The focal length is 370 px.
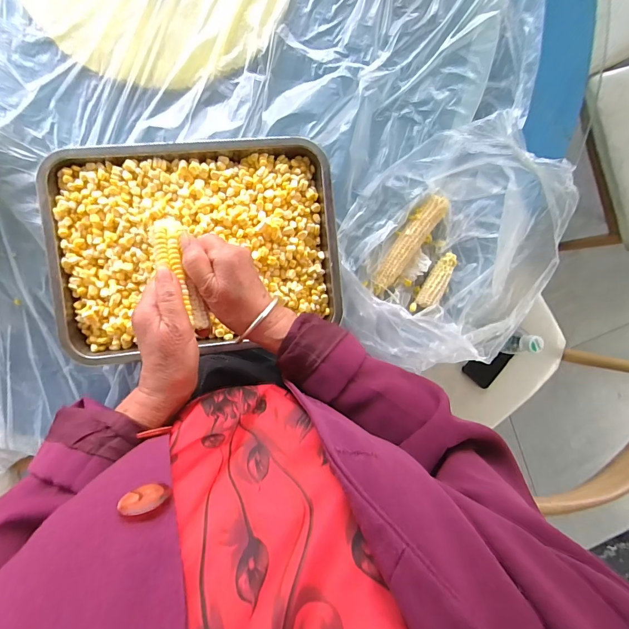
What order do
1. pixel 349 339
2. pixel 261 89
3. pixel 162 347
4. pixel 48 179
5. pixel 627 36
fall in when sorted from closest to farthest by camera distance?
pixel 162 347
pixel 349 339
pixel 48 179
pixel 261 89
pixel 627 36

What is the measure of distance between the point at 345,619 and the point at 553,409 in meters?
1.538

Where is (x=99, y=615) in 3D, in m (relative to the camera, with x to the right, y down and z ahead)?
(-0.091, 0.127, 0.156)

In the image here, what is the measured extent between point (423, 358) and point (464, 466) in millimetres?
210

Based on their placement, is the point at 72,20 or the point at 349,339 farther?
the point at 72,20

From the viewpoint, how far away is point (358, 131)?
1.639 feet

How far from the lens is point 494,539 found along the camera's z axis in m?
0.209

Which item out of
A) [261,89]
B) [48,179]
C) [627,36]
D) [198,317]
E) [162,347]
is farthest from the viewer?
[627,36]

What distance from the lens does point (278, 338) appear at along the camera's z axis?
351 mm

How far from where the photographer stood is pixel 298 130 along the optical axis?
0.490 meters

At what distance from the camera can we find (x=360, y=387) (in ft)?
1.166

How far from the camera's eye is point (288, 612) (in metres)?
0.159

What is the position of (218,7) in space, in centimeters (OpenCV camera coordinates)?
(-12.6, -40.3, 48.3)

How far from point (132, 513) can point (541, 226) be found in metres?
0.526

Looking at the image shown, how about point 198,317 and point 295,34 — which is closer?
point 198,317

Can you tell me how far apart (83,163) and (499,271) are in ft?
1.852

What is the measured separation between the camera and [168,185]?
1.497 feet

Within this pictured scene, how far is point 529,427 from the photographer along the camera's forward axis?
54.60 inches

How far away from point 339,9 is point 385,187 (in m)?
0.250

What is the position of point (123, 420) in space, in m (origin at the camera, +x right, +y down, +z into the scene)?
(-0.159, 0.088, 0.307)

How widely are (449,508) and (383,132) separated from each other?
0.480m

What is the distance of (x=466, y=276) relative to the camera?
57.3 cm

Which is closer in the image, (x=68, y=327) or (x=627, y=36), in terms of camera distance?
(x=68, y=327)
